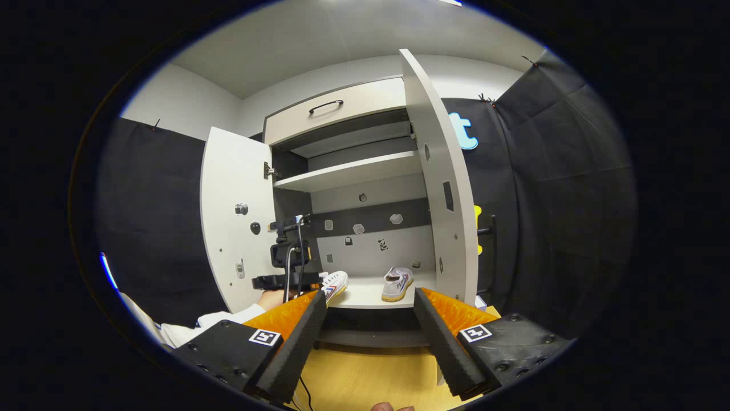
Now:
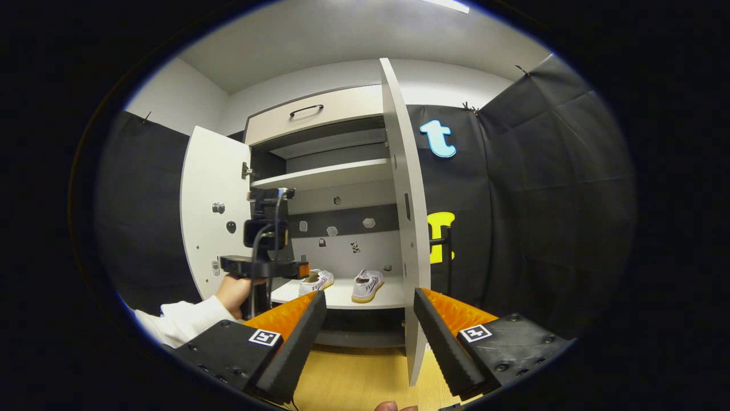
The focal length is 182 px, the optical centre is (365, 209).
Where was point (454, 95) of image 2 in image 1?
[468, 87]
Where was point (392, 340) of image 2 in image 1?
[420, 339]
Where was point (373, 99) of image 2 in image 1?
[394, 91]
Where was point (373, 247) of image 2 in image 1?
[402, 243]
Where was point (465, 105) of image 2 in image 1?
[481, 96]
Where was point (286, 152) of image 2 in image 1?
[306, 151]
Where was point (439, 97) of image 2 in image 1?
[454, 90]
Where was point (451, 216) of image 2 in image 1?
[479, 209]
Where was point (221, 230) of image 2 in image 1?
[245, 232]
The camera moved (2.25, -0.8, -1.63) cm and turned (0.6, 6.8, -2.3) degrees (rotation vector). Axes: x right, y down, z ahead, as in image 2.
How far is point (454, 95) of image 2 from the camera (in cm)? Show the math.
Same point in image 1: (468, 87)
Lens distortion: too large to triangulate
Estimated depth ≈ 101.7 cm
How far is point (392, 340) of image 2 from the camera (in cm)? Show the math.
Same point in image 1: (420, 339)
Lens distortion: too large to triangulate
Estimated depth ≈ 47.8 cm
